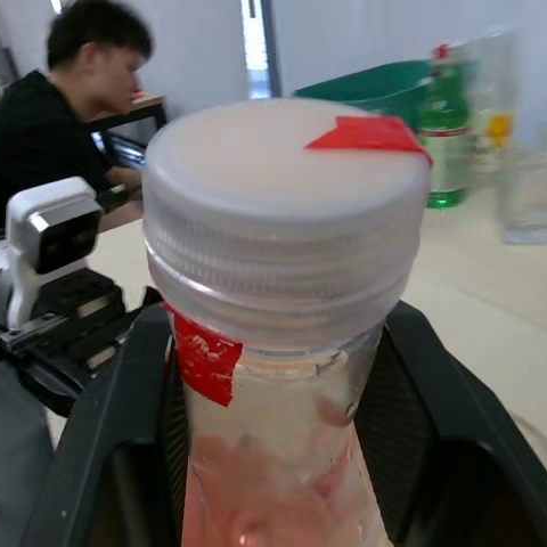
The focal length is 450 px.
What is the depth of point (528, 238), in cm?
47.1
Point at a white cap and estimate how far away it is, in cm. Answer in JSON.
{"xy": [229, 251], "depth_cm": 5.4}
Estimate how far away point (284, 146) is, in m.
0.063
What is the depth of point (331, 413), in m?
0.071
